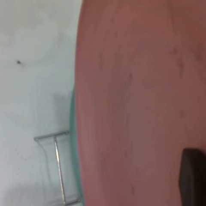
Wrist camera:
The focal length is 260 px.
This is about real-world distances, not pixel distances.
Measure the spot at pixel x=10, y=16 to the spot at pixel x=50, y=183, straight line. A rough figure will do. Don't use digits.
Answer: twenty-four centimetres
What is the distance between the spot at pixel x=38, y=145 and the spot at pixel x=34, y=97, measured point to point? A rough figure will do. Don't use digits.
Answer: seven centimetres
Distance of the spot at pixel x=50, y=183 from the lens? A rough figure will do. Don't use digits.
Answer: thirty-three centimetres
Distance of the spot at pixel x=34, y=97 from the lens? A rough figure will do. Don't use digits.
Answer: thirty-six centimetres
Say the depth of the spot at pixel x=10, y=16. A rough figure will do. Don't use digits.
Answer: thirty-eight centimetres
